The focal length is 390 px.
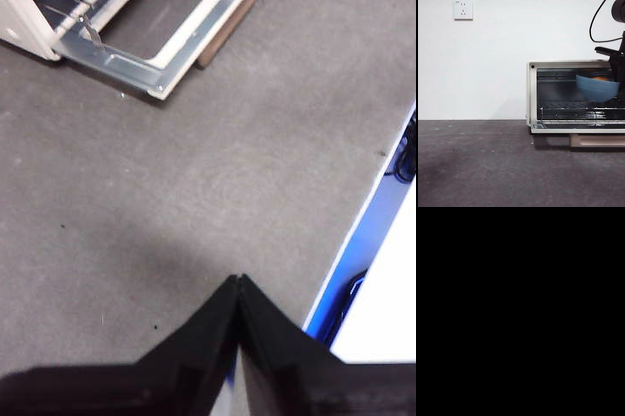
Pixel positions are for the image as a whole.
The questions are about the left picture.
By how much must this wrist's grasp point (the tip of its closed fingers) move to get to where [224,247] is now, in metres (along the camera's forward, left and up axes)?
(0.249, -0.005, -0.008)

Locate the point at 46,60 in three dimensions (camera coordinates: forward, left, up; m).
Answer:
(0.513, 0.201, 0.184)

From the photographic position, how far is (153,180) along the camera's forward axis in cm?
41.5

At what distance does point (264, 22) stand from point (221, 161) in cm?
19.5

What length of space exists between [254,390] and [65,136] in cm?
42.2

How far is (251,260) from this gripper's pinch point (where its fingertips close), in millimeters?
241

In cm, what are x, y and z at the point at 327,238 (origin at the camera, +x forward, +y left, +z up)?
(35.5, -11.0, -2.8)

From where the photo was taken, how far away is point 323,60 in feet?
1.428

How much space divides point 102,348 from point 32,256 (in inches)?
4.82

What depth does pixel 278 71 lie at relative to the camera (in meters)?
0.441

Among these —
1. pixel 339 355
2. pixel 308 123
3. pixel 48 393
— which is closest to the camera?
pixel 48 393

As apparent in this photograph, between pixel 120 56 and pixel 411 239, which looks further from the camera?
pixel 120 56

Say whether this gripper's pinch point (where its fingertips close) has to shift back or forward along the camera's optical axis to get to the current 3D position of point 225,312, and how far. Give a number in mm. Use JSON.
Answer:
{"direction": "back", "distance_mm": 21}

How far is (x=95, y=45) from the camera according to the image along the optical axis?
1.500ft

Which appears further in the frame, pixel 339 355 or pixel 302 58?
pixel 302 58

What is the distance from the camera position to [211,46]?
46.6cm

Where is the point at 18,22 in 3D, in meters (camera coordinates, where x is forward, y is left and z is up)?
(0.433, 0.199, 0.196)

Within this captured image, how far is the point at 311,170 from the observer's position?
385mm

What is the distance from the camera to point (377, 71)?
0.417 meters

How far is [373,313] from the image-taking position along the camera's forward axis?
0.321m

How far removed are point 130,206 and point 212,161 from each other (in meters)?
0.096

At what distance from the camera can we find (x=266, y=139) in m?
0.409

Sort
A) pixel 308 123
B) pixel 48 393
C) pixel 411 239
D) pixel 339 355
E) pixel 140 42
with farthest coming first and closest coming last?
pixel 140 42, pixel 308 123, pixel 411 239, pixel 339 355, pixel 48 393

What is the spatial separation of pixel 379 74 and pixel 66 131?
1.158ft

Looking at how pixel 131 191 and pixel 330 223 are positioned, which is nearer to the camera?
pixel 330 223

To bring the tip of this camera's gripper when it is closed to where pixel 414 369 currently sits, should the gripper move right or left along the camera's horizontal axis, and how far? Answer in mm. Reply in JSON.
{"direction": "right", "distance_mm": 19}

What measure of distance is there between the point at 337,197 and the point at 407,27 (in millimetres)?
228
